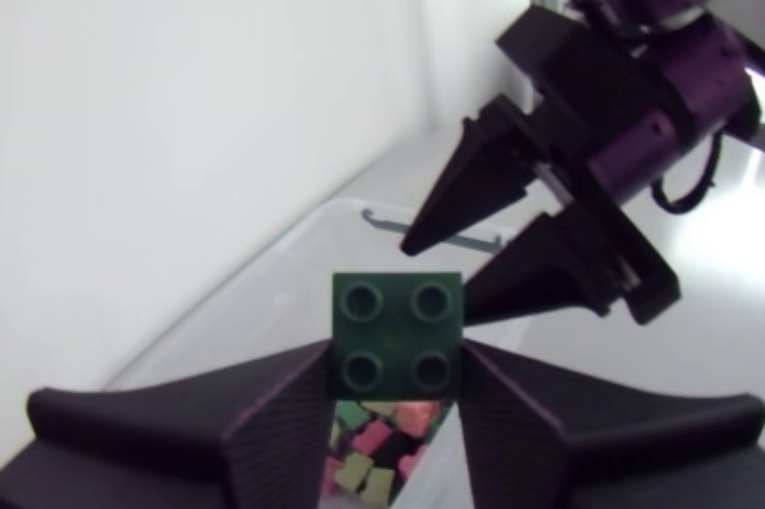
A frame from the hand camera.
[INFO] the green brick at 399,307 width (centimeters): 3.0
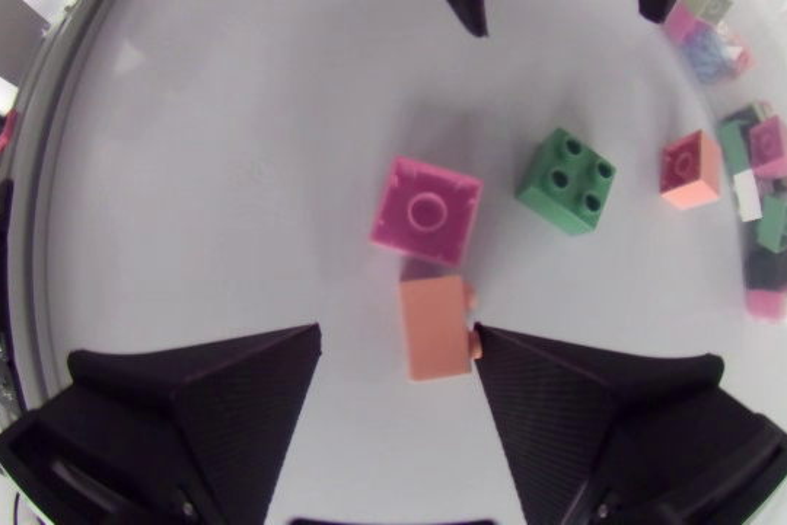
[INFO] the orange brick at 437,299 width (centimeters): 1.8
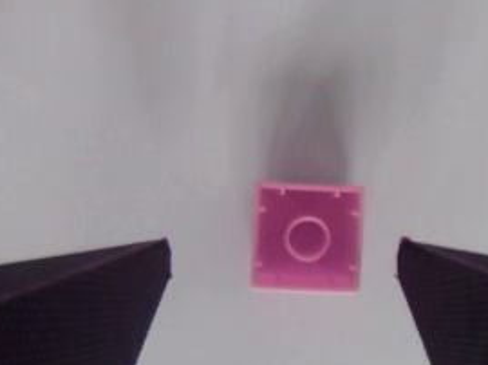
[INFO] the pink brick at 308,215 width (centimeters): 3.0
